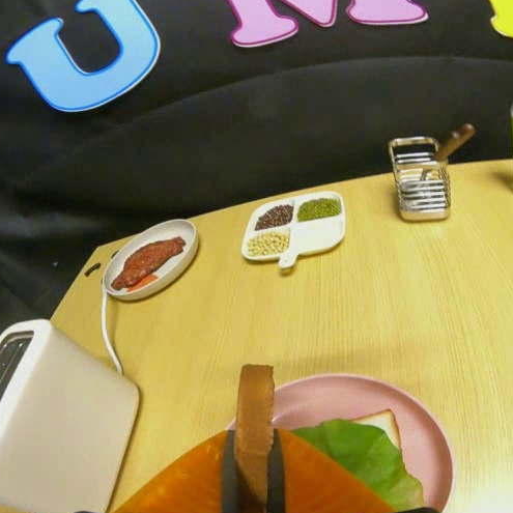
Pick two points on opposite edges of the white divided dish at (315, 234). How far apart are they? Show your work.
True span ~ 16.4 cm
Edges: (241, 243), (346, 220)
Apparent span = sqrt((346 - 241)**2 + (243 - 220)**2) = 107 px
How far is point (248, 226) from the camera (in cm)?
55.4
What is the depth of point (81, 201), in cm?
70.6
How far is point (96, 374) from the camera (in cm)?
31.3
